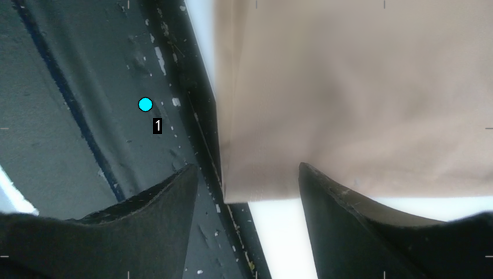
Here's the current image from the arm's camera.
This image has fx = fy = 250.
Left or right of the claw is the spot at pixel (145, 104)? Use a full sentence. The side of the gripper that the spot at pixel (145, 104) is on is the left.
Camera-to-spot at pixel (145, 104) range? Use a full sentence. From the viewpoint of this photo, the spot at pixel (145, 104) is 14.7 cm away.
